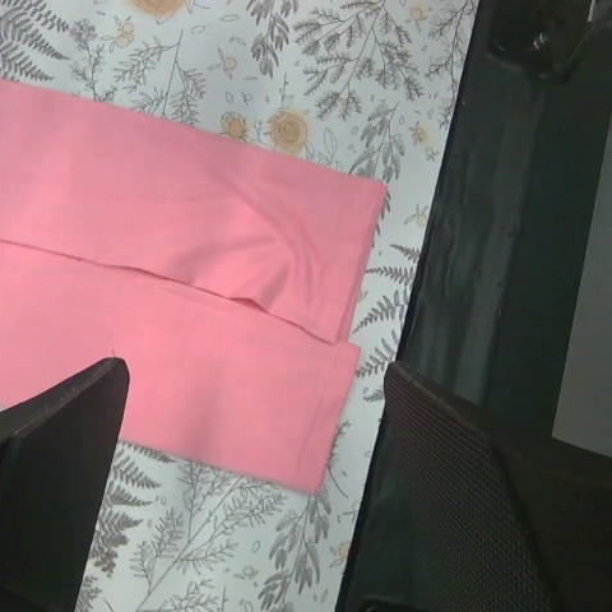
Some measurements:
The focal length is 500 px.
1. how much further does the gripper need to advance to be level with the fabric seen at 55,254
159 millimetres.
2. gripper to the fabric seen at 55,254: go left or go right?
Left.
